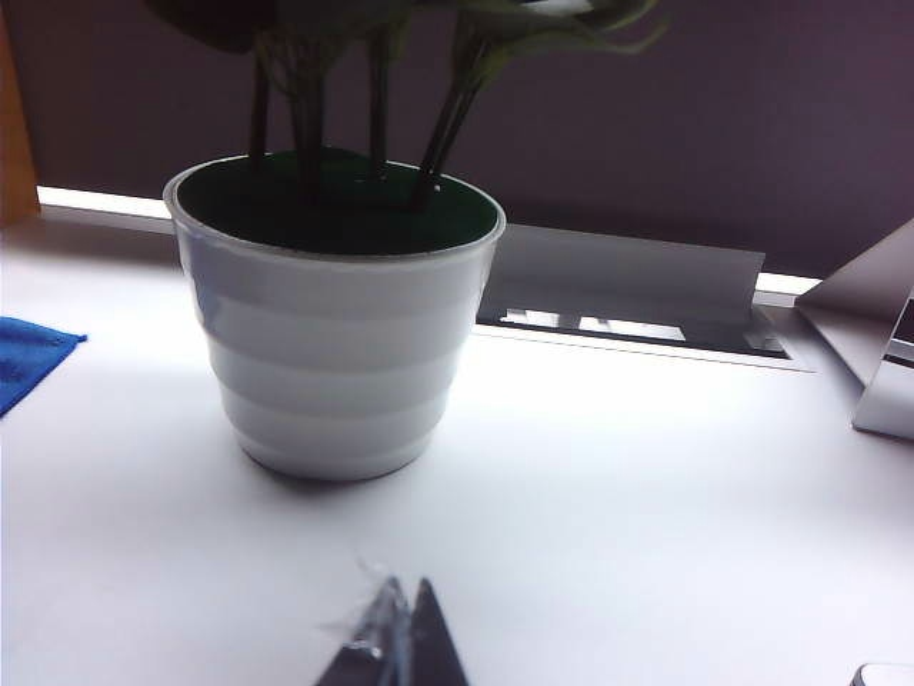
left/right shift for the blue cloth at <27, 358>	left by 27 centimeters
the blue cloth at <27, 358> offset from the gripper tips along pointing direction	28 centimeters
